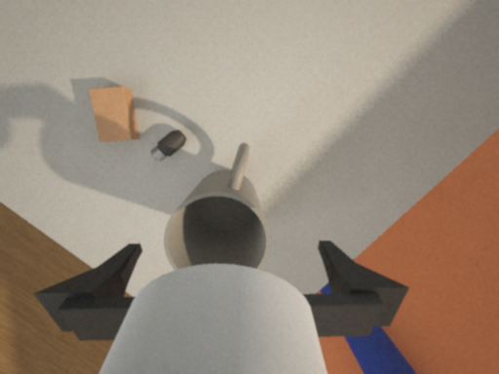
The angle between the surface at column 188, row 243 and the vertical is 0°.
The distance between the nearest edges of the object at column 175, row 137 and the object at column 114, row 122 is 2 cm.
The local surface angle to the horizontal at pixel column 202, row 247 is 90°.
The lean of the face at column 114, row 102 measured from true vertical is 90°.
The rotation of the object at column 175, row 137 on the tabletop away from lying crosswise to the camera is 37°.
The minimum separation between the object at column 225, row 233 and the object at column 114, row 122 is 8 cm.
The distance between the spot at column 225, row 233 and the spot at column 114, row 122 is 17 cm.
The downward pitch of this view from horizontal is 78°.
